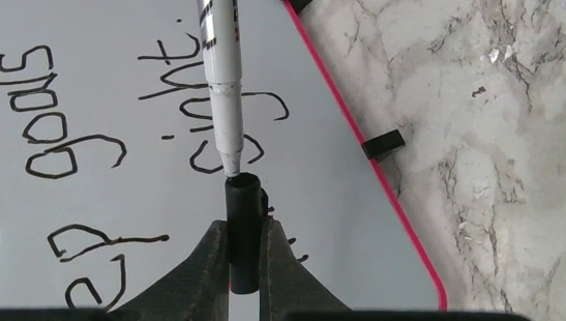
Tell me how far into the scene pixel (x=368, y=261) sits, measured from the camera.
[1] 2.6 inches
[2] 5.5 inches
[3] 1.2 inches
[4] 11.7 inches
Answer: 4
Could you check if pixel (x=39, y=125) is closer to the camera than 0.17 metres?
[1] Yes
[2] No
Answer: 2
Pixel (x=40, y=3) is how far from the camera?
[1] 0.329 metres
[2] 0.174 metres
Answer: 1
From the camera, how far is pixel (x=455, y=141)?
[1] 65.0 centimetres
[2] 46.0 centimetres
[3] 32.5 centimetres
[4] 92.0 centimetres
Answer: 3
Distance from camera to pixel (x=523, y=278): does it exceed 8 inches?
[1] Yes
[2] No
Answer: 1
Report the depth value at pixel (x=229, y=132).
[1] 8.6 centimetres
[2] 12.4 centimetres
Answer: 2
